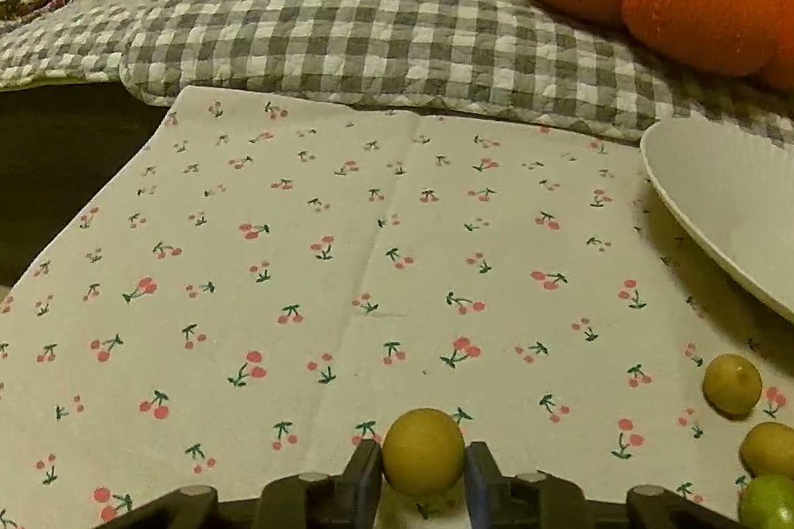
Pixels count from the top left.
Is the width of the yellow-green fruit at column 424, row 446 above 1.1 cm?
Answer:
yes
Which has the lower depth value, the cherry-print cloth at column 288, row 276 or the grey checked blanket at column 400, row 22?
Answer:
the cherry-print cloth
